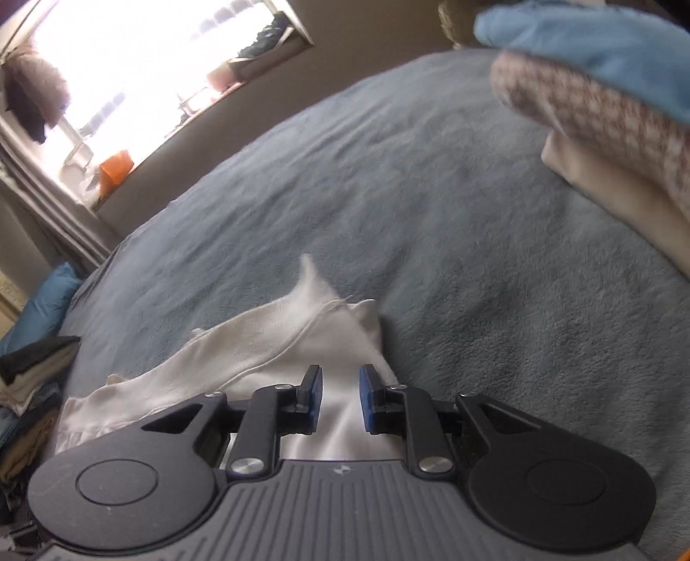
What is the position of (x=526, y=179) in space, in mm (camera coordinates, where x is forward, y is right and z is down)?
(222, 152, -94)

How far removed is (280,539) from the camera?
0.038 metres

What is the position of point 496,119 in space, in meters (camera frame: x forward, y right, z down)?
(0.298, 0.177, -0.200)

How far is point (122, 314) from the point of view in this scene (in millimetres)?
453

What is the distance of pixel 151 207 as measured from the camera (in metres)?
1.389

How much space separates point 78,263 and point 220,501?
5.630 ft

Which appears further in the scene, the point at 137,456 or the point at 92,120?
the point at 92,120

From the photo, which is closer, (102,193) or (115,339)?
(115,339)

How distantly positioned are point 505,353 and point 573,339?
4.0 cm

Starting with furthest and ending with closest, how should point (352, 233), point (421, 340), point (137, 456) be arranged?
point (352, 233)
point (421, 340)
point (137, 456)

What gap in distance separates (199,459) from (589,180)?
0.271 m

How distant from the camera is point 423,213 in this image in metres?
0.253

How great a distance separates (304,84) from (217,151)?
49.3 centimetres

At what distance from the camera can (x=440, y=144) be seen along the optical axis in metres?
0.309

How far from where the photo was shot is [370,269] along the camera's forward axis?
0.793ft

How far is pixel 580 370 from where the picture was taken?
12.6 cm

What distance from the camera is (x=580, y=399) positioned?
0.387 ft

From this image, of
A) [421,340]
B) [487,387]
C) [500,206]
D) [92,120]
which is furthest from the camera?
[92,120]

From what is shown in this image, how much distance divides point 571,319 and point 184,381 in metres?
0.284

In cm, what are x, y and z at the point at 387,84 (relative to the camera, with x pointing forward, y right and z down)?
(52.9, 8.8, -40.8)

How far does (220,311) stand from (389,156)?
0.817ft

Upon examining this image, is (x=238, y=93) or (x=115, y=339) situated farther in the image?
(x=238, y=93)

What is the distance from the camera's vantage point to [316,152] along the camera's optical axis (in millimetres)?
442
